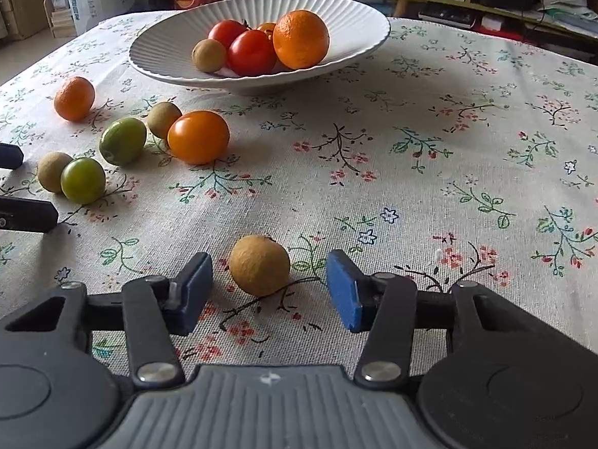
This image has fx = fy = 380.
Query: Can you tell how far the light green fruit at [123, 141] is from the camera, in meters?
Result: around 0.219 m
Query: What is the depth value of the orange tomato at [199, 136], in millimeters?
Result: around 209 mm
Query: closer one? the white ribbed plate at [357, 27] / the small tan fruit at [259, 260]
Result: the small tan fruit
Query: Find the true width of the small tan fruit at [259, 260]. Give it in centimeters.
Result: around 2.6 cm
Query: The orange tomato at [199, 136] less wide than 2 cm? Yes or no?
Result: no
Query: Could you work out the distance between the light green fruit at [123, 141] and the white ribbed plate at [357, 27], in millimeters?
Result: around 207 mm
